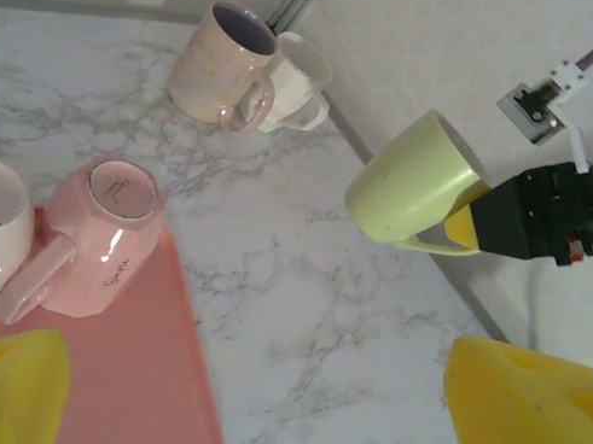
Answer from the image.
> Using only one horizontal arrow key, which one, right or left, walks a crosshair from the pale yellow mug at pixel <425, 176> onto the whitish-pink mug at pixel <105, 214>?
Left.
> If a robot mixed up left and right and fetched what it thought was the right one of the pale yellow mug at pixel <425, 176> and the whitish-pink mug at pixel <105, 214> in this image, which would it bring, the pale yellow mug at pixel <425, 176> or the whitish-pink mug at pixel <105, 214>?
The whitish-pink mug.
> To push the handle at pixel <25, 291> off the nearer of the photo's left and right edges, which side of it do I poke, right or left?
Right.
> Treating the image as a 2D array with row 0 at the bottom, is the handle in a higher-numbered row than the whitish-pink mug at pixel <105, 214>?
No.
> Should the gripper head right in the camera's view if it wants to get sideways closer to the handle?
No.
